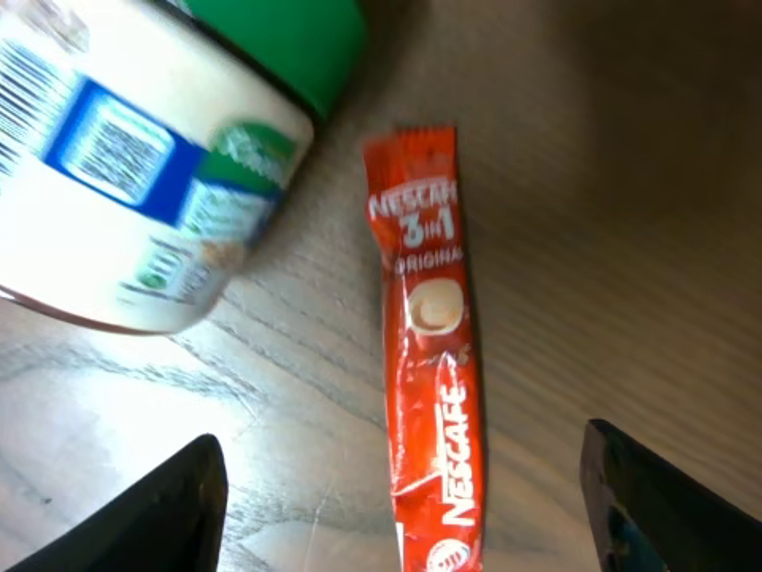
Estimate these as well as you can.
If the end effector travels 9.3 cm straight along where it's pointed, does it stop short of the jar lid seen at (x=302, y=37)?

no

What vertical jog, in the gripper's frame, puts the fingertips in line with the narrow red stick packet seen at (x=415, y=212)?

up 1.1 in

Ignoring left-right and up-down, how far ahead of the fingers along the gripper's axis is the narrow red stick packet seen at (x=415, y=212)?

around 2.8 in

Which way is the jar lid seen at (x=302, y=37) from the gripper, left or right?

left

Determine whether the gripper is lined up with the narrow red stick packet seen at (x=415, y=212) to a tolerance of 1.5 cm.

no

